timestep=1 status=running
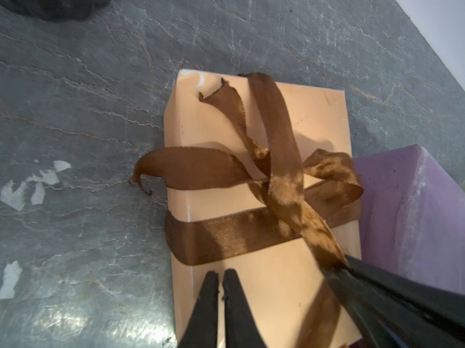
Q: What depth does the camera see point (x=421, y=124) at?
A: Its depth is about 0.346 meters.
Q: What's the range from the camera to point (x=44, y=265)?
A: I'd estimate 0.114 meters.
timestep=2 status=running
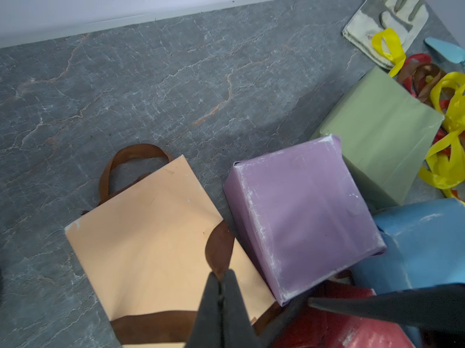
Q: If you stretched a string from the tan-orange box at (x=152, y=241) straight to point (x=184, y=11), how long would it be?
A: It comes to 0.374 meters.
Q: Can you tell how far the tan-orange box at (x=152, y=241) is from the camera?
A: Approximately 0.171 meters.
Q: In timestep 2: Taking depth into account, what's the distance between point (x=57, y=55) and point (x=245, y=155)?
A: Close to 0.311 meters.
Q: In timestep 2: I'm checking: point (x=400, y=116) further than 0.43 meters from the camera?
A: No
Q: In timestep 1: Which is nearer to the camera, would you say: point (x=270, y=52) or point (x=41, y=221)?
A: The closer one is point (x=41, y=221).
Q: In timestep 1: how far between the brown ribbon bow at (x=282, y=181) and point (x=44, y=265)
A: Close to 0.152 meters.
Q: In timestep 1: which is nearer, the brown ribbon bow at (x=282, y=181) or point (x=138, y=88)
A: The brown ribbon bow at (x=282, y=181), it seems.
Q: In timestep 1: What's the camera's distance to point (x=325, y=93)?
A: That's 0.140 meters.
